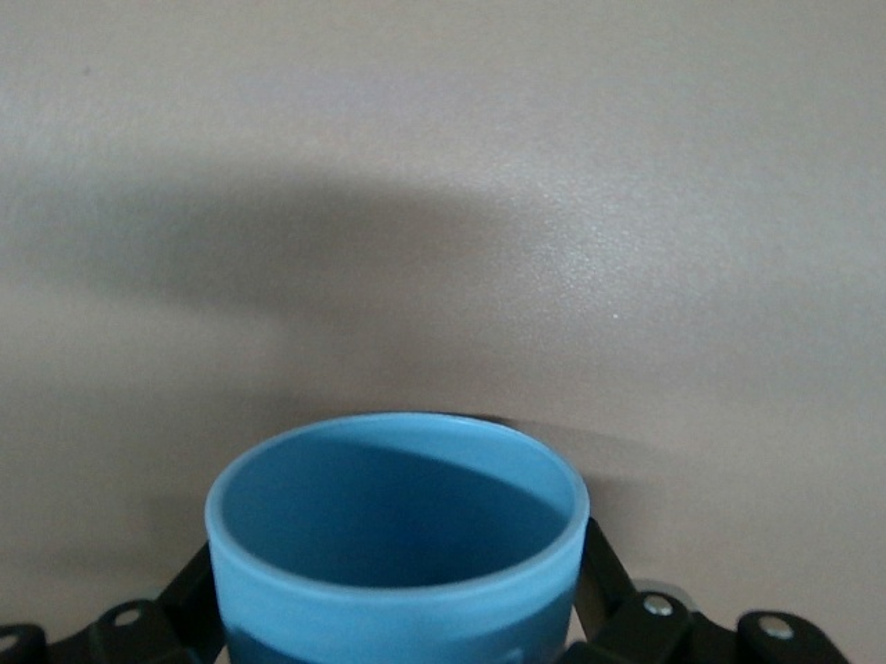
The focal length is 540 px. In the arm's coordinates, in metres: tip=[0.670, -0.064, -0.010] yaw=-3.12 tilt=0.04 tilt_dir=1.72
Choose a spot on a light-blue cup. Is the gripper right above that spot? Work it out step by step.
Light-blue cup: at (392, 538)
Spot straight below the gripper: (411, 529)
Error right in the image: about -0.004 m
Error up in the image: about 0.003 m
Image right, in the arm's axes = (cos(yaw), sin(yaw)) = (cos(-3.12), sin(-3.12)) = (-1.000, -0.022)
Image up, in the arm's axes = (-sin(yaw), cos(yaw)) = (0.022, -1.000)
Move = error right * image right + error up * image up = -0.004 * (-1.000, -0.022) + 0.003 * (0.022, -1.000) = (0.004, -0.003) m
Goal = tip + move = (0.670, -0.064) + (0.004, -0.003) = (0.674, -0.067) m
Distance to move = sqrt(0.004^2 + (-0.003)^2) = 0.005 m
Lined up (within 0.02 m)? 0.005 < 0.02, so yes
